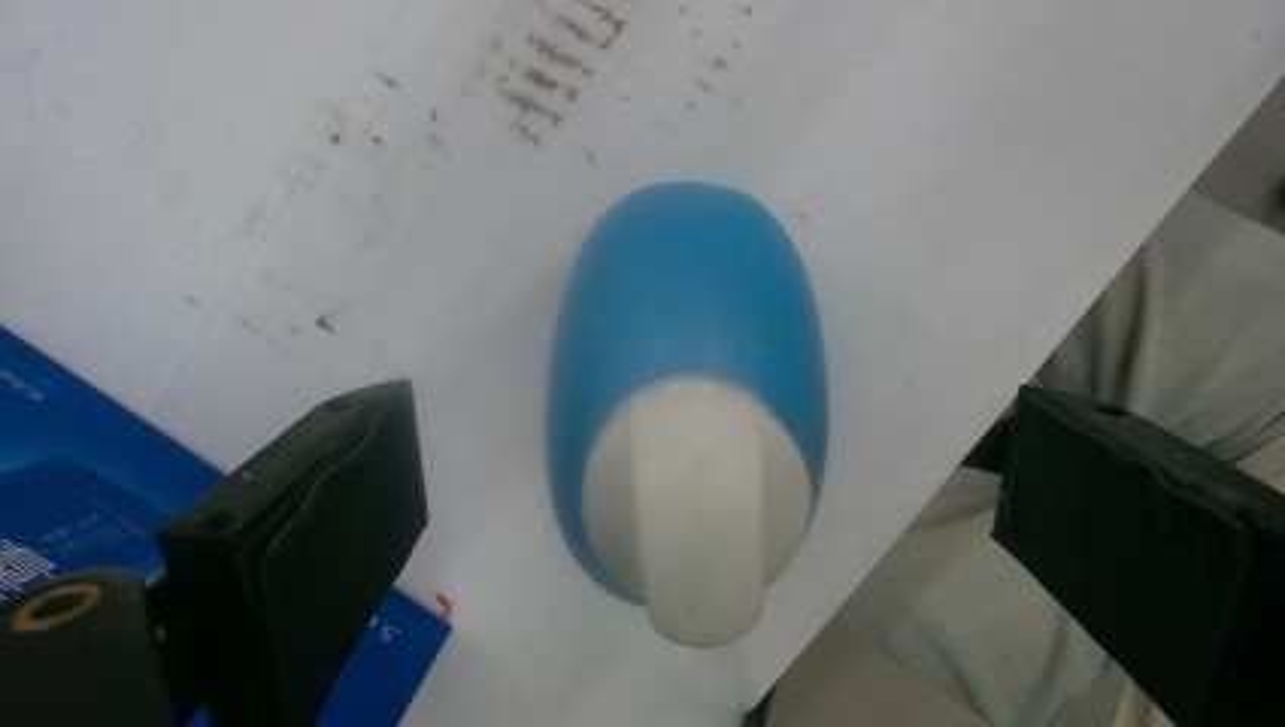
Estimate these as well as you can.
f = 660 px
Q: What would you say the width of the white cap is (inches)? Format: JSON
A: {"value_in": 1.2}
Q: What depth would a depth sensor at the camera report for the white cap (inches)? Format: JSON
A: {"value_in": 3.4}
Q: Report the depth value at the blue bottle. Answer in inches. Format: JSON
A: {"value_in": 4.0}
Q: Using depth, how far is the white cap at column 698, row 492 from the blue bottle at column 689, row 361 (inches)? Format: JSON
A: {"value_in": 0.9}
